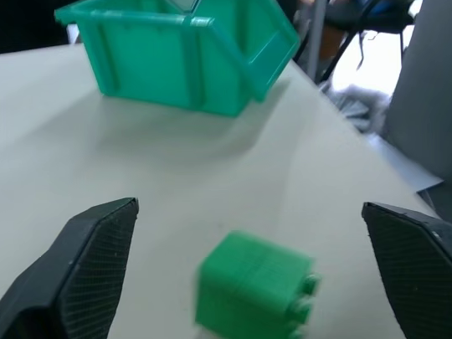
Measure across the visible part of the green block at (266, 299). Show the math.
Physical size ~ 4.2 cm
Edge pixels: (198, 273), (307, 315)
Size in pixels = sqrt((307 - 198)**2 + (315 - 273)**2) = 117 px
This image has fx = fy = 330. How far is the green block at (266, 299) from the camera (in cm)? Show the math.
Distance from the camera = focal length * physical size / size in pixels = 330 * 4.2 / 117 = 11.8 cm
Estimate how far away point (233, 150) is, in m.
0.263
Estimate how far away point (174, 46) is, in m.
0.283
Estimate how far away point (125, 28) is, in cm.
29.3
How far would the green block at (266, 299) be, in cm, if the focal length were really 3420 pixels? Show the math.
Distance from the camera = focal length * physical size / size in pixels = 3420 * 4.2 / 117 = 122.8 cm
